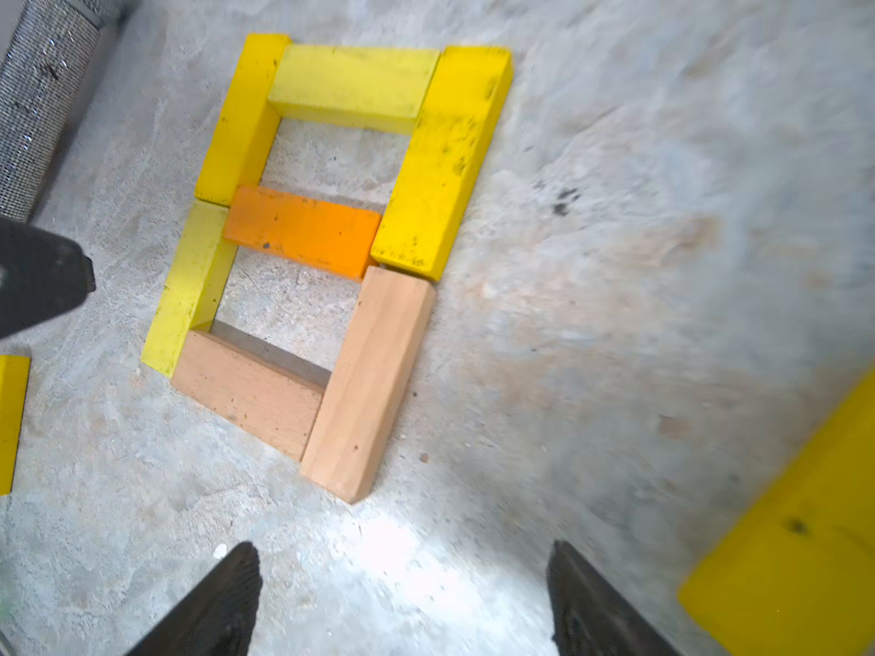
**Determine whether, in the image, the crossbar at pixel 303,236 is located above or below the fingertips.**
Above

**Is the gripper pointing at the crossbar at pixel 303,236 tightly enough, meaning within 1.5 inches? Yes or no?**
No

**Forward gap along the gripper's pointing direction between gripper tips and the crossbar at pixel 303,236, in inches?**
4.6 inches

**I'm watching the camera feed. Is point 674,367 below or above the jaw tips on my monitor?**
Above

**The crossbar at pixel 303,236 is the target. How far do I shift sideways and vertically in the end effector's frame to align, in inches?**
Left 1.8 inches, then up 2.1 inches

